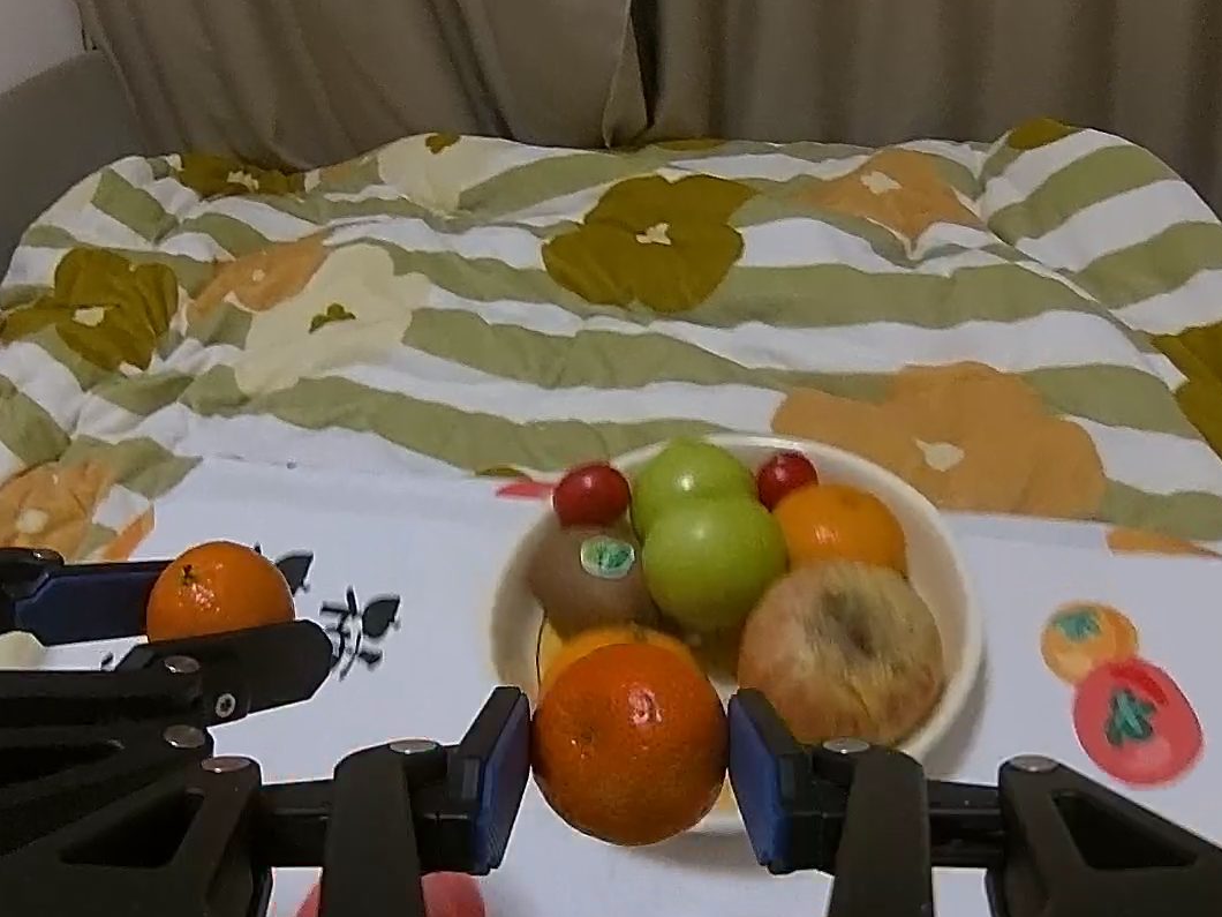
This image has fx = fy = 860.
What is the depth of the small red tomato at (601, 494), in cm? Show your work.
Real span ~ 3.4 cm
Edge pixels: (552, 494), (631, 494)
Span in pixels = 631 - 552 = 79 px
Depth = focal length * real span / span in pixels = 860 * 3.4 / 79 = 37.0 cm
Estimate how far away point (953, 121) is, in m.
1.188
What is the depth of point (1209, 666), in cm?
30.6
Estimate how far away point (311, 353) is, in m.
0.940
